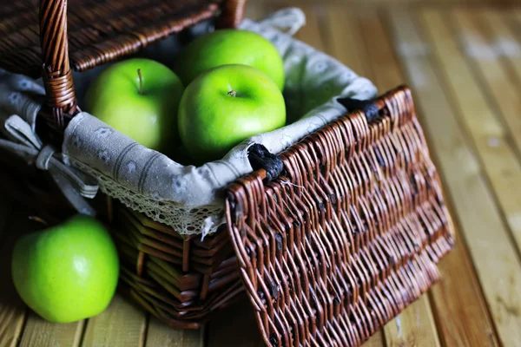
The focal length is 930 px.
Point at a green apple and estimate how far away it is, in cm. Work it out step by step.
Pixel: (230, 55)
Endpoints: (180, 54), (280, 55)
Size in the image = sqrt((280 - 180)**2 + (55 - 54)**2) = 100 px
True size ~ 7.6 cm
Distance = focal length * true size / size in the image = 930 * 7.6 / 100 = 70.7 cm
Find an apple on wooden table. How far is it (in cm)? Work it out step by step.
Pixel: (66, 270)
Endpoints: (16, 291), (115, 250)
Size in the image = sqrt((115 - 16)**2 + (291 - 250)**2) = 107 px
True size ~ 7.4 cm
Distance = focal length * true size / size in the image = 930 * 7.4 / 107 = 64.3 cm
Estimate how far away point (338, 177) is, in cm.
64.9
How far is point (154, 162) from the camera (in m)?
0.595
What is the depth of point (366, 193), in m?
0.672
